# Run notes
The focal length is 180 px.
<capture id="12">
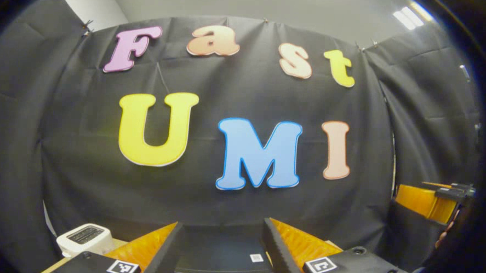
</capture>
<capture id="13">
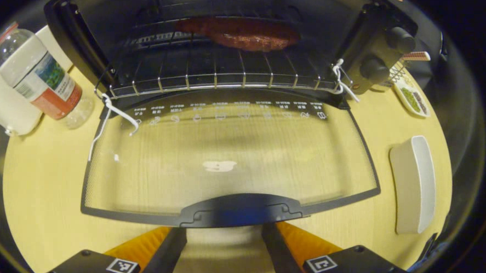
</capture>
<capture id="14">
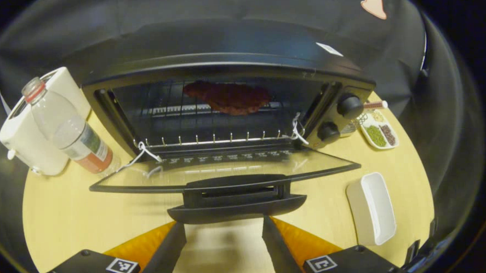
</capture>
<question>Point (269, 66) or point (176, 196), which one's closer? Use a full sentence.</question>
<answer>Between point (269, 66) and point (176, 196), the nearer to the camera turns out to be point (269, 66).</answer>
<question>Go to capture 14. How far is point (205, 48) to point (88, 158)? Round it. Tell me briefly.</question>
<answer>Straight-line distance, point (205, 48) to point (88, 158): 24 cm.</answer>
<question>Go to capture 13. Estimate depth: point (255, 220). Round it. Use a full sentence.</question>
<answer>The estimated depth of point (255, 220) from the camera is 12 cm.</answer>
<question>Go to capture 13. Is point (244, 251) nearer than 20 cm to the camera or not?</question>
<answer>Yes.</answer>
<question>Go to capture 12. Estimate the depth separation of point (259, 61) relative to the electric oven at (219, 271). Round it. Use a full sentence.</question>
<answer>The depth of point (259, 61) exceeds that of the electric oven at (219, 271) by 44 cm.</answer>
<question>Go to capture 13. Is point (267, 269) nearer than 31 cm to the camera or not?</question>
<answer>Yes.</answer>
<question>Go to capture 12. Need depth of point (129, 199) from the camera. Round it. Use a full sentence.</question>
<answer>The range from the camera to point (129, 199) is 56 cm.</answer>
